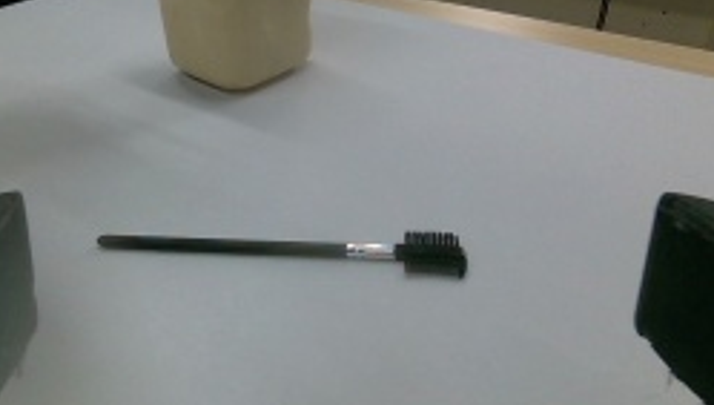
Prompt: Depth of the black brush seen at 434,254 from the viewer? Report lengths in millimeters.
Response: 268 mm

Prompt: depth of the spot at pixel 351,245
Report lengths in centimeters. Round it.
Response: 28 cm

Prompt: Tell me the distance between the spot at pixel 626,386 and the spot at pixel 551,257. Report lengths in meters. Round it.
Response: 0.07 m

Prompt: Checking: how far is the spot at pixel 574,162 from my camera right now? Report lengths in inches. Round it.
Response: 13 in

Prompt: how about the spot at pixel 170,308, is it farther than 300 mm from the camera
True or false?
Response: False

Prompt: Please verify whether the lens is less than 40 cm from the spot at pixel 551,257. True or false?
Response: True

